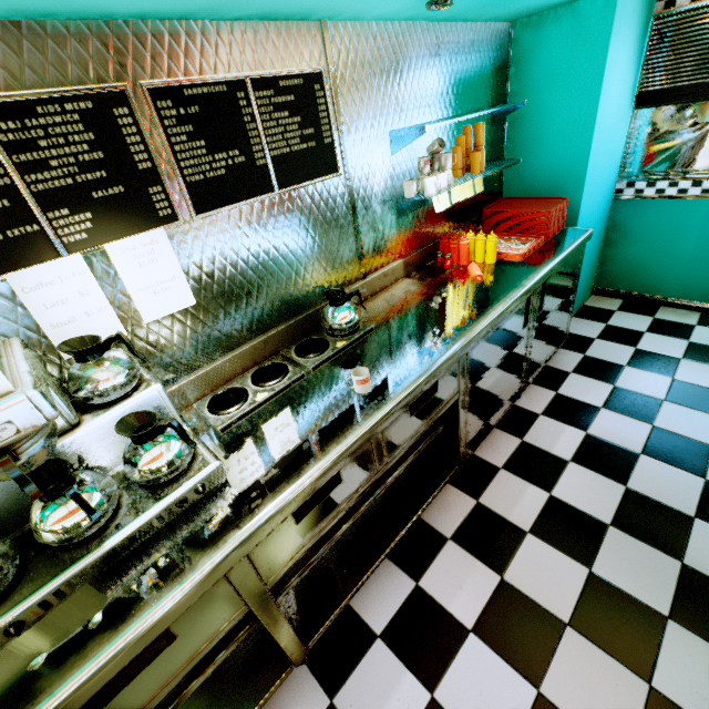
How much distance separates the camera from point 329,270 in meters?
2.25

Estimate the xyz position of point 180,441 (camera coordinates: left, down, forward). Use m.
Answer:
(0.63, 0.31, 1.27)

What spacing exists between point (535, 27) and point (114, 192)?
129 inches

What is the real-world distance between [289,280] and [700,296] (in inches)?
165

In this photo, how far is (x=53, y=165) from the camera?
4.04 feet

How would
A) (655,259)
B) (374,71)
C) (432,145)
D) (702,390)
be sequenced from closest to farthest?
(374,71)
(432,145)
(702,390)
(655,259)

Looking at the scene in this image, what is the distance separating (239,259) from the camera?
181 centimetres

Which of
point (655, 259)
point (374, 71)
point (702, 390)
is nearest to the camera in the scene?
point (374, 71)

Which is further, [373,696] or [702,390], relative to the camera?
[702,390]

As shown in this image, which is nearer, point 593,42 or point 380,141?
point 380,141

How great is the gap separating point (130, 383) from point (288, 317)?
97 centimetres

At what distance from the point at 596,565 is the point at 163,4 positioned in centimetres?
315

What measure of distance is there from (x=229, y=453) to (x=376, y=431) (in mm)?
633

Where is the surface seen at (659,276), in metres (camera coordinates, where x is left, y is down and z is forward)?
(-3.24, -0.83, 3.76)

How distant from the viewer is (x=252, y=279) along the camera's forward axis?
1.89 metres

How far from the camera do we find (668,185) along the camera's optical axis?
337 cm

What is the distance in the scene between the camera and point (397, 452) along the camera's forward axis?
180cm

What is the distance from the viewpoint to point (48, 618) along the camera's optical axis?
1.07m

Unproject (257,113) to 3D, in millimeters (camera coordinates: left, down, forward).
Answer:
(450, -1120, 1647)

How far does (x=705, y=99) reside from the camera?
2920mm

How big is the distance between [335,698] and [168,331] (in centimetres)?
190

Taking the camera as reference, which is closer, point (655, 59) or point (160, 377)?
point (160, 377)

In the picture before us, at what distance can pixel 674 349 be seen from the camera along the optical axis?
327 cm
